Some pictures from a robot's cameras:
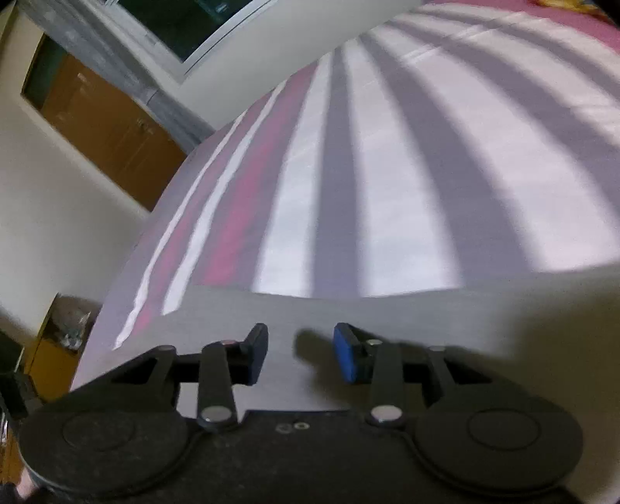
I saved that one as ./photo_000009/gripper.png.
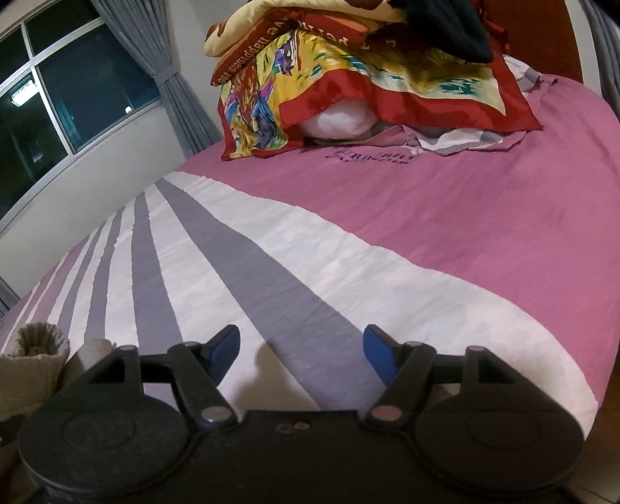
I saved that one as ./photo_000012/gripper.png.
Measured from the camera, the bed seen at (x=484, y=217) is 0.19 meters away.
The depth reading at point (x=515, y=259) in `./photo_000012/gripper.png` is 0.15 meters.
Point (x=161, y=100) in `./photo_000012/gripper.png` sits 1.56 meters from the camera.
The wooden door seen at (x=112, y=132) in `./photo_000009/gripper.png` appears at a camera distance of 1.70 meters.
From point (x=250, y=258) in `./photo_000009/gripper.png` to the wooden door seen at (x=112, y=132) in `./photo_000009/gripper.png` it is 2.28 meters.
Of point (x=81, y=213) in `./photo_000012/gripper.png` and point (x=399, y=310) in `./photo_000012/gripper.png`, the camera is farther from point (x=81, y=213) in `./photo_000012/gripper.png`.
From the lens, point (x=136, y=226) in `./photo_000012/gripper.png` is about 0.56 meters away.
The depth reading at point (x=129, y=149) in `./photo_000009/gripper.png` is 1.83 meters.
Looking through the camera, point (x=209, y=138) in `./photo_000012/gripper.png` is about 1.74 meters away.
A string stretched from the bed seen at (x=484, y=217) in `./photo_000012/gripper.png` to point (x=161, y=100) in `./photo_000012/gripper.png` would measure 2.09 meters.
